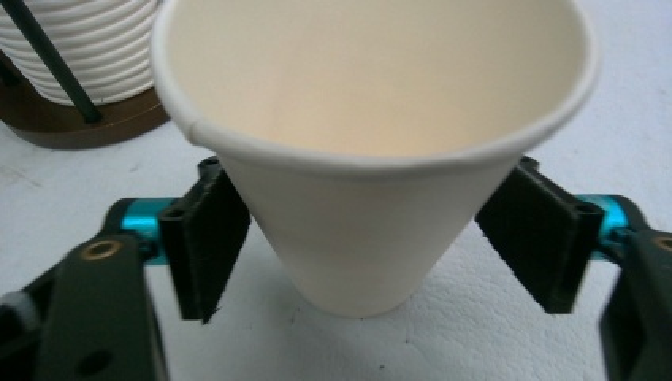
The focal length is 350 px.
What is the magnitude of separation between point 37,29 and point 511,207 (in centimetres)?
17.1

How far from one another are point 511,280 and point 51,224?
180 mm

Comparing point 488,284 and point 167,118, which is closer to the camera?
point 488,284

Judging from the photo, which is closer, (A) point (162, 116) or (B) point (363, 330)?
(B) point (363, 330)

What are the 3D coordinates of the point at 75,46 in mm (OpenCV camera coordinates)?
(-111, -61, 146)

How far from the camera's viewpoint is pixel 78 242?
13.4cm

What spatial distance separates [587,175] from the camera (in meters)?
0.150

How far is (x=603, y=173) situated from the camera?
0.493 ft

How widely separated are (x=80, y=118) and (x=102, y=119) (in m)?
0.011

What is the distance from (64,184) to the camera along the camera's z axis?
0.152 m

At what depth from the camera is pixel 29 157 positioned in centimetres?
16.2

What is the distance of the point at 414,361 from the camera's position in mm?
106

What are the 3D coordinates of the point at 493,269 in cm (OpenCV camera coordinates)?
(5.7, 2.9, 12.4)

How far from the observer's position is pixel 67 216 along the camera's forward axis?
0.141 meters

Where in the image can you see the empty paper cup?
(373, 151)

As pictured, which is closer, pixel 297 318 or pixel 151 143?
pixel 297 318

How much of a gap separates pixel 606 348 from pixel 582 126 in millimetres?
145

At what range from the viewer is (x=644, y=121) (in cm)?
17.0
